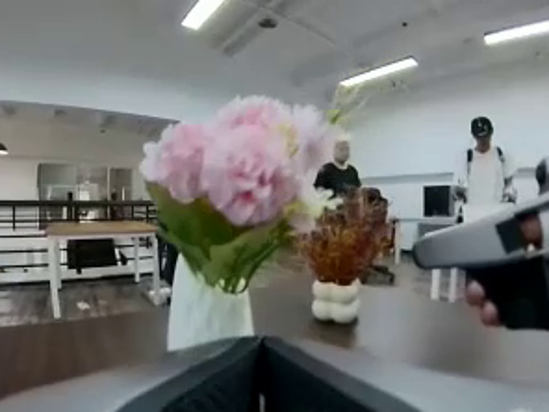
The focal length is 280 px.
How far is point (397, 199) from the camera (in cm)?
455.8
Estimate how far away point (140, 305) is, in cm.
242.7
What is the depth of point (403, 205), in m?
4.490
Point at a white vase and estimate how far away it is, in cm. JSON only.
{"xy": [203, 316], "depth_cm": 18.8}
